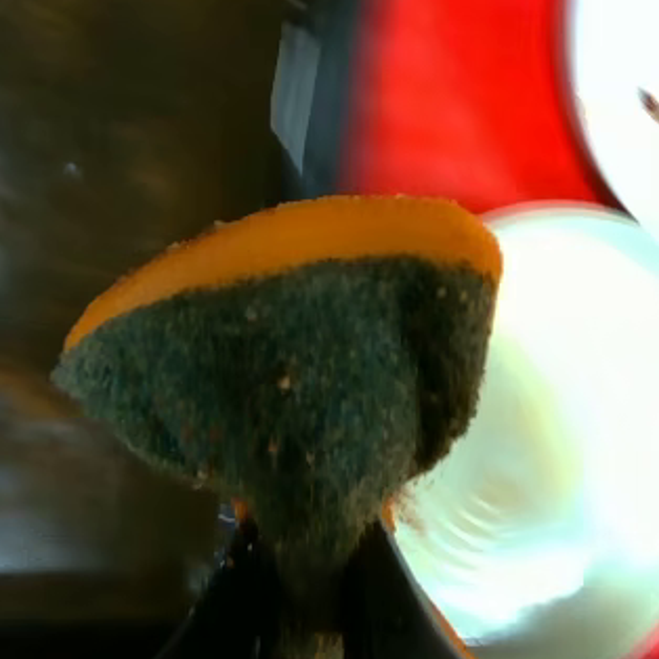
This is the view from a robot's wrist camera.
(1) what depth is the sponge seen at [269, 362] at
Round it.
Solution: Close to 8 centimeters.
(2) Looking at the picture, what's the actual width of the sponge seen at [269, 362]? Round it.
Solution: About 5 centimeters across.
